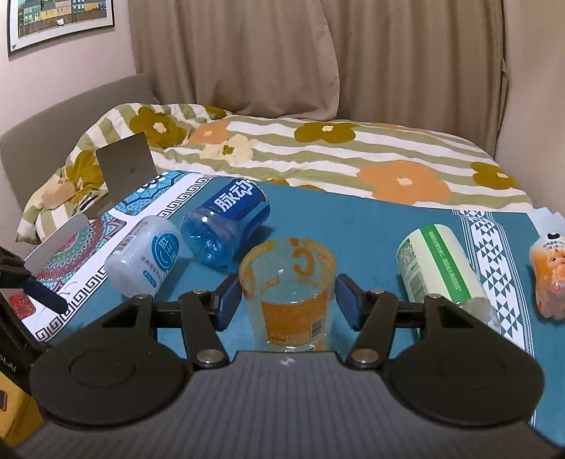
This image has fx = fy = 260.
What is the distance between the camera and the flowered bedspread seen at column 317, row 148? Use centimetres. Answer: 95.4
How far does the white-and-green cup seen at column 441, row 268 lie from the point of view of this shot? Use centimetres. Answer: 16.6
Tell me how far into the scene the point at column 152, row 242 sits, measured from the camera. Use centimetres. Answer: 22.5
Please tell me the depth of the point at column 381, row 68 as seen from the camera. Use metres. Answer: 1.124
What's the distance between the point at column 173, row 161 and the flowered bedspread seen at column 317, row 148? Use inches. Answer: 22.8
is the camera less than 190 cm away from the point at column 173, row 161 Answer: Yes.
